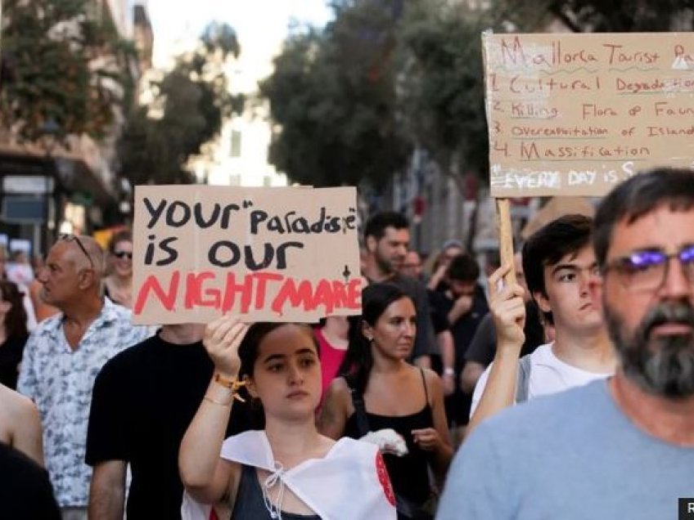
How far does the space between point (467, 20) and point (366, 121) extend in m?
17.5

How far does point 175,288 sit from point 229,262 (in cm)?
19

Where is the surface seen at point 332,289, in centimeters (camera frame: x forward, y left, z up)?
(491, 5, -9)

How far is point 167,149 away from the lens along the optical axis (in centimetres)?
6125

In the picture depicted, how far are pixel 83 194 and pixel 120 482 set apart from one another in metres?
38.6

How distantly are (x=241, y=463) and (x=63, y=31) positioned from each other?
81.1 feet

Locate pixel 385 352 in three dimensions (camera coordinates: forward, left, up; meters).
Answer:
(6.79, -0.17, -0.41)

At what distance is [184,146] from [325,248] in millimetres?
59158

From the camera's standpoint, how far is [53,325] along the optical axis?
7.14 m

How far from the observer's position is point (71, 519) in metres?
6.61

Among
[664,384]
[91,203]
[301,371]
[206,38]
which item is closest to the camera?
[664,384]

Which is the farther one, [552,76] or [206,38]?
[206,38]

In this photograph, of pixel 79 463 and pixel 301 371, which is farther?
pixel 79 463

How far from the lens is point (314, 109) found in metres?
51.6

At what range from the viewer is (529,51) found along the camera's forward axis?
4977 millimetres

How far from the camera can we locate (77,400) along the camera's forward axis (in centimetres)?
678

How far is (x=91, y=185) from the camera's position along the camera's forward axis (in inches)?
2147

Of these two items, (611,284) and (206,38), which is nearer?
(611,284)

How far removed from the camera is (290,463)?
15.2 ft

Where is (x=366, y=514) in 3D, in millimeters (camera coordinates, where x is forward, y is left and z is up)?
(4566, -57, -750)

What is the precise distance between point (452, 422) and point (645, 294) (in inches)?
295

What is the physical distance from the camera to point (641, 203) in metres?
2.90

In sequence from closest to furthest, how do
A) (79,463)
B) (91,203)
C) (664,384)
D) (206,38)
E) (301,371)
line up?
1. (664,384)
2. (301,371)
3. (79,463)
4. (91,203)
5. (206,38)
